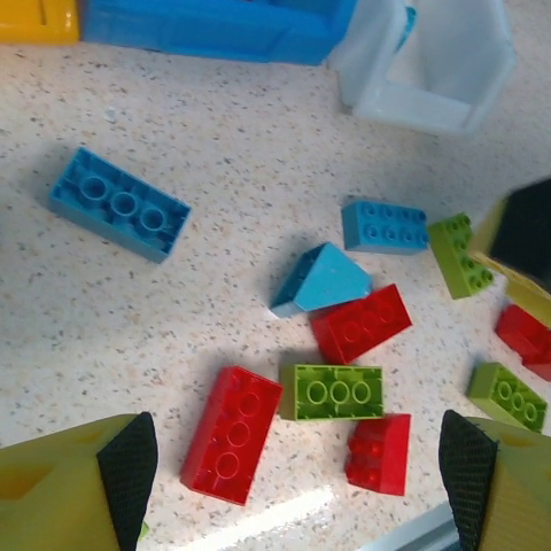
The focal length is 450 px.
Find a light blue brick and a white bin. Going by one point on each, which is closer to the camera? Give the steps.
Light blue brick: at (382, 229), depth ~ 31.4 cm
White bin: at (462, 39), depth ~ 36.4 cm
Compare the depths: 31.4 < 36.4
Answer: light blue brick
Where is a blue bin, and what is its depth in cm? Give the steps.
Location: (288, 31)
Edges: (82, 32), (344, 32)
Apparent size = 344 - 82 = 262 px
Actual size ~ 15.4 cm
Distance = focal length * actual size / apparent size = 450 * 15.4 / 262 = 26.5 cm
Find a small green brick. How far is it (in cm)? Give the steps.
Location: (319, 393)
Edges: (331, 366), (331, 418)
Apparent size = 418 - 366 = 52 px
Actual size ~ 3.0 cm
Distance = focal length * actual size / apparent size = 450 * 3.0 / 52 = 26.0 cm
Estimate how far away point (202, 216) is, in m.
0.27
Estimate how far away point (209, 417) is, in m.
0.23
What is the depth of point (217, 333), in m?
0.26
